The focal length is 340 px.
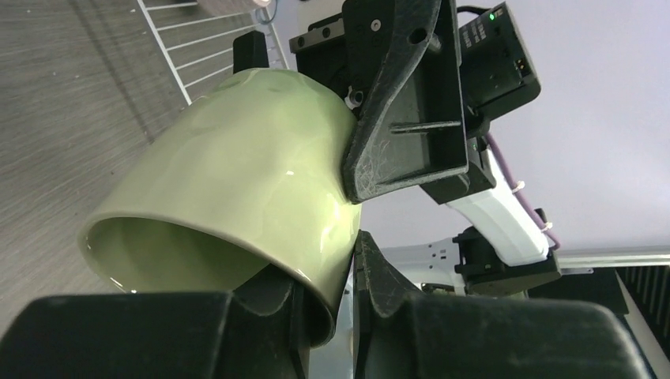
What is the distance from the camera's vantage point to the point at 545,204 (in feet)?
2.467

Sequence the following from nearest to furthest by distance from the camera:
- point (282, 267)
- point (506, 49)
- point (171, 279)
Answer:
point (282, 267)
point (171, 279)
point (506, 49)

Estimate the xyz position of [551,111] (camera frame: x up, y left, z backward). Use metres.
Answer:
(0.156, -0.422, -0.660)

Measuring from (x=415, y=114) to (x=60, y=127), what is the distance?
358mm

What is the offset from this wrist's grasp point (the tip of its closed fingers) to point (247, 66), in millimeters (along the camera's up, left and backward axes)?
(96, 52, -64)

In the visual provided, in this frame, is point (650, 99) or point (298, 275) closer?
point (298, 275)

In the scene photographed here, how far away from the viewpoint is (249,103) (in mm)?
112

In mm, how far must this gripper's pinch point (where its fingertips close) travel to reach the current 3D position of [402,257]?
420

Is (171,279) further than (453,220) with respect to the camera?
No

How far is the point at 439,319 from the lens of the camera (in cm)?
3.2

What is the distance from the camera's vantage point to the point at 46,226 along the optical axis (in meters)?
0.314

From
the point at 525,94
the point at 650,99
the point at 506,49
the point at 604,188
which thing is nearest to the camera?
the point at 506,49

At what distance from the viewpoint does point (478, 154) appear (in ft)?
0.996

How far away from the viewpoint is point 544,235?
0.421 metres

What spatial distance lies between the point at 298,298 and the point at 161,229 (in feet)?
0.285

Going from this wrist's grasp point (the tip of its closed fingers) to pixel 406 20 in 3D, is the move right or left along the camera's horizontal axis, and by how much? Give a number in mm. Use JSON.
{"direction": "right", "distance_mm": 34}

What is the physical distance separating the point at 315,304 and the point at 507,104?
0.725 feet

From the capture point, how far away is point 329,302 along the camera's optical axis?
98 mm

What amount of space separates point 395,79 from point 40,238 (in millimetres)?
351

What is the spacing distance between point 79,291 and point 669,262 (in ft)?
3.448

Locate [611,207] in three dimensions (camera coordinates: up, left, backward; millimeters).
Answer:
(-33, -589, -719)

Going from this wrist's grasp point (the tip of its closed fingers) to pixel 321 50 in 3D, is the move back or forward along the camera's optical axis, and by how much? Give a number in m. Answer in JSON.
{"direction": "forward", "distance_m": 0.068}

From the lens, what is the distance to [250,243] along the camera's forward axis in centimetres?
8.4

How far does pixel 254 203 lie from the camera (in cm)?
9.0

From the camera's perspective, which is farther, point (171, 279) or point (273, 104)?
point (171, 279)

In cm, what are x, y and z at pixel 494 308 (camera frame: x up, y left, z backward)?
(-1.1, -1.6, -3.3)

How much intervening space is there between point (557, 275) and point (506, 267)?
0.057m
